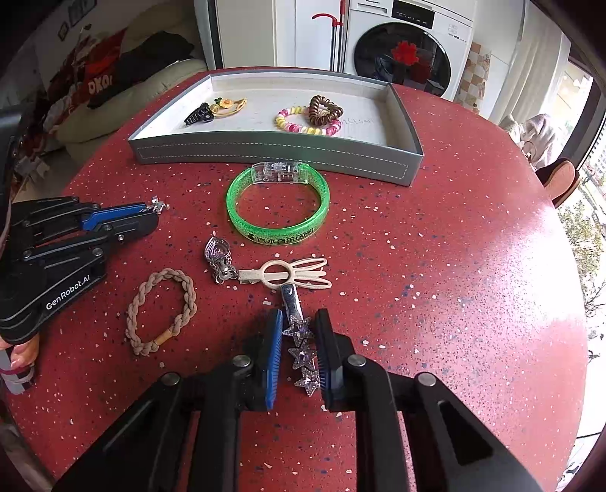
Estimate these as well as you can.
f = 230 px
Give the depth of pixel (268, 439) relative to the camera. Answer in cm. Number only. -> 10
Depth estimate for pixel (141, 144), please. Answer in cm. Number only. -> 18
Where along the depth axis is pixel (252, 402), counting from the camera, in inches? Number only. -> 3
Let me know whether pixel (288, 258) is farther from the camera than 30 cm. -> No.
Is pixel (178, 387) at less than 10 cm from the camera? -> Yes.
